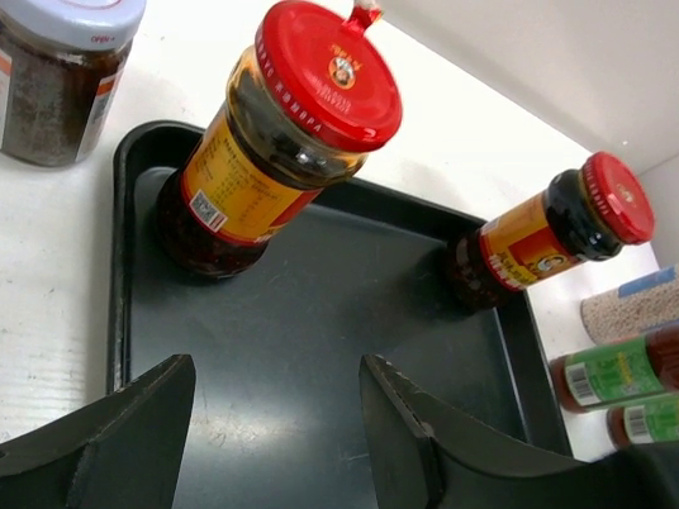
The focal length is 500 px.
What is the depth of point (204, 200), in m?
0.230
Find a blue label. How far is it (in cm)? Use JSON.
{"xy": [664, 275], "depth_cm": 45.6}
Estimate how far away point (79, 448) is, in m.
0.078
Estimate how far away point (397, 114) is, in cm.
19.8
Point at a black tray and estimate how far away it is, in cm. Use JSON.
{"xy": [276, 500], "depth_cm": 25.7}
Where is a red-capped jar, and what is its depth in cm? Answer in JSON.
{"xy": [313, 101], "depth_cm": 17.1}
